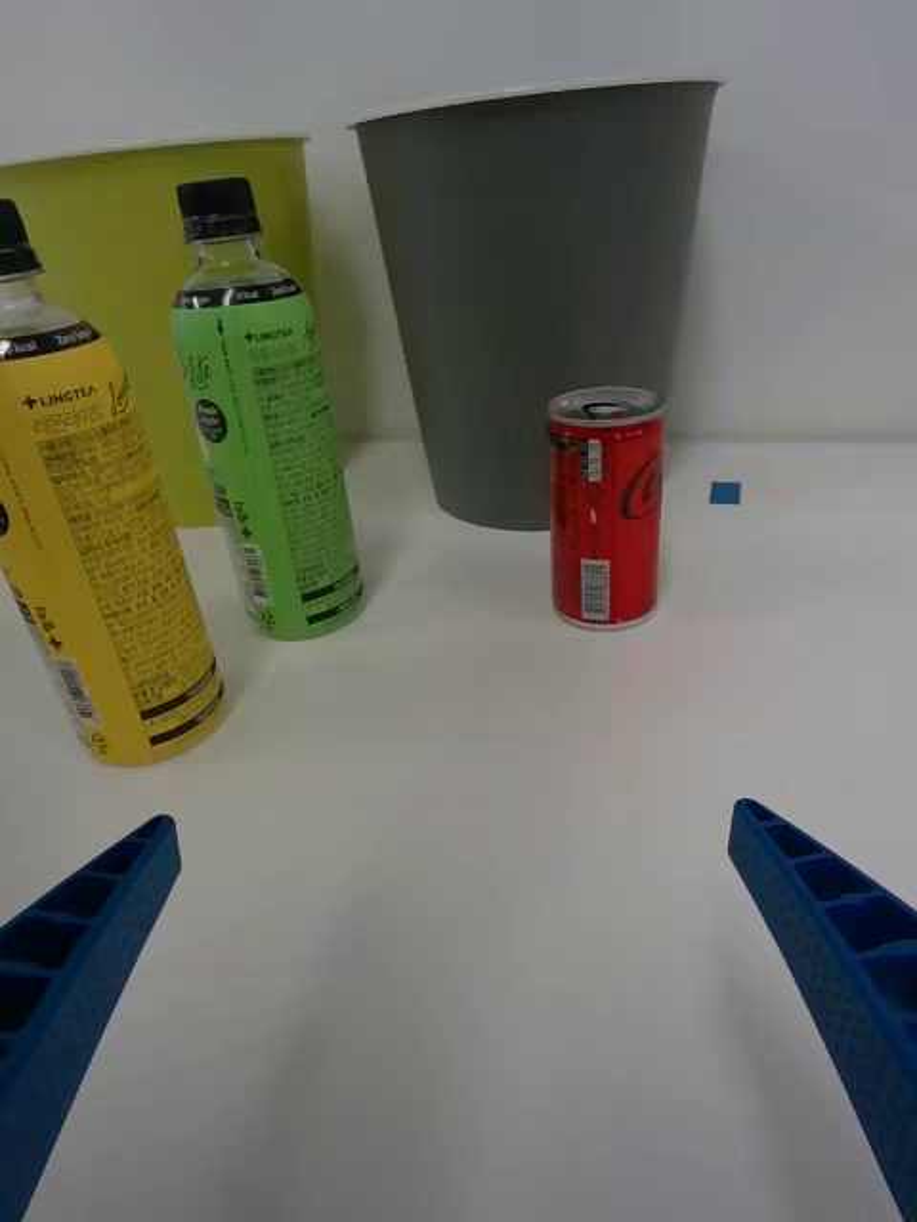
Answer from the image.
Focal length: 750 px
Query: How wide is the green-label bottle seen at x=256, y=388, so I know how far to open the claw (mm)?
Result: About 59 millimeters
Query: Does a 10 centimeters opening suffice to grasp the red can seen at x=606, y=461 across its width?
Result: Yes
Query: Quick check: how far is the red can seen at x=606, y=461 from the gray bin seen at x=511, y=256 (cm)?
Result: About 13.6 centimeters
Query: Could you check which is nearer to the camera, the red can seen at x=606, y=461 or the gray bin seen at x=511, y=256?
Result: The red can
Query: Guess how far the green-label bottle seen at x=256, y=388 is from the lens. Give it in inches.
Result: About 12.4 inches
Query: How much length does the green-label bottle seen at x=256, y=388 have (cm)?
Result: About 20.4 centimeters
